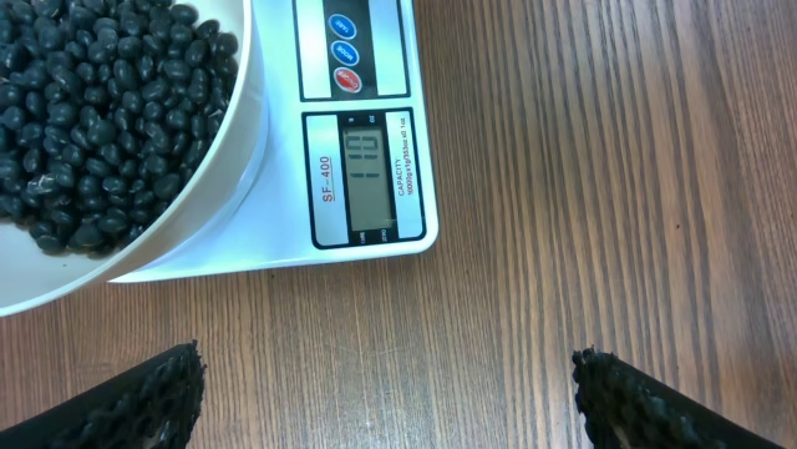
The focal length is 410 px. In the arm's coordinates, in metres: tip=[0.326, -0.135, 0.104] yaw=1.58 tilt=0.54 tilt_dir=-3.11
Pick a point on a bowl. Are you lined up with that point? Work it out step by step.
Bowl: at (40, 276)
Spot straight below the gripper: (401, 307)
Error right in the image ≈ -0.138 m
Error up in the image ≈ 0.017 m
Image right, in the arm's axes = (cos(yaw), sin(yaw)) = (cos(1.58), sin(1.58)) = (-0.009, 1.000)
Image up, in the arm's axes = (-sin(yaw), cos(yaw)) = (-1.000, -0.009)
Move = error right × image right + error up × image up = -0.138 × (-0.009, 1.000) + 0.017 × (-1.000, -0.009) = (-0.016, -0.138) m
Target = tip + move = (0.326, -0.135) + (-0.016, -0.138) = (0.310, -0.273) m
Distance to move = √((-0.016)² + (-0.138)²) = 0.139 m
Lined up (within 0.02 m)? 0.139 ≥ 0.02, so no
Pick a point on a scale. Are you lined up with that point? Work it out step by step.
Scale: at (333, 200)
Spot straight below the gripper: (401, 307)
Error right in the image ≈ -0.034 m
Error up in the image ≈ 0.054 m
Image right, in the arm's axes = (cos(yaw), sin(yaw)) = (cos(1.58), sin(1.58)) = (-0.009, 1.000)
Image up, in the arm's axes = (-sin(yaw), cos(yaw)) = (-1.000, -0.009)
Move = error right × image right + error up × image up = -0.034 × (-0.009, 1.000) + 0.054 × (-1.000, -0.009) = (-0.054, -0.034) m
Target = tip + move = (0.326, -0.135) + (-0.054, -0.034) = (0.272, -0.169) m
Distance to move = √((-0.054)² + (-0.034)²) = 0.064 m
Lined up (within 0.02 m)? 0.064 ≥ 0.02, so no
